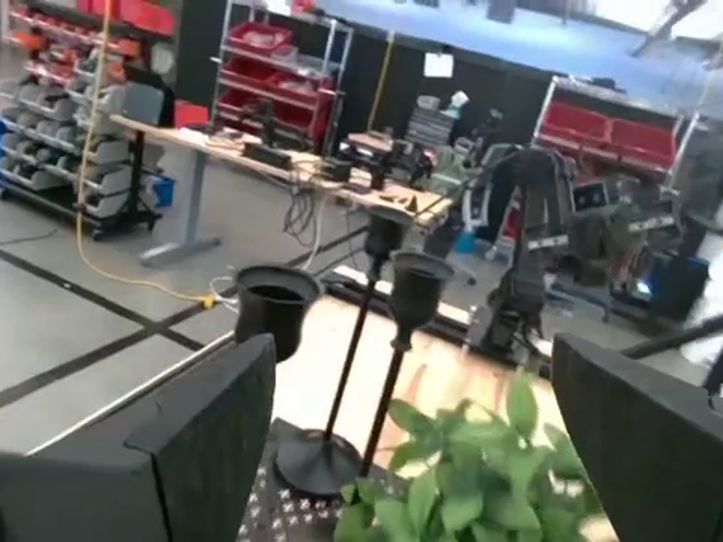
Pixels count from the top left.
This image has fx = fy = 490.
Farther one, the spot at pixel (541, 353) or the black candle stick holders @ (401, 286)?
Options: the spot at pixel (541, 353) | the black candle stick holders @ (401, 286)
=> the spot at pixel (541, 353)
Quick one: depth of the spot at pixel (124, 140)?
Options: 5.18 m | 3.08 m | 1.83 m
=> 3.08 m
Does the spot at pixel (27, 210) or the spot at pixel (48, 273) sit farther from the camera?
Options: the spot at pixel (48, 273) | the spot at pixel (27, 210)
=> the spot at pixel (27, 210)
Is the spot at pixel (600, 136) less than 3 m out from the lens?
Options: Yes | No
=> No
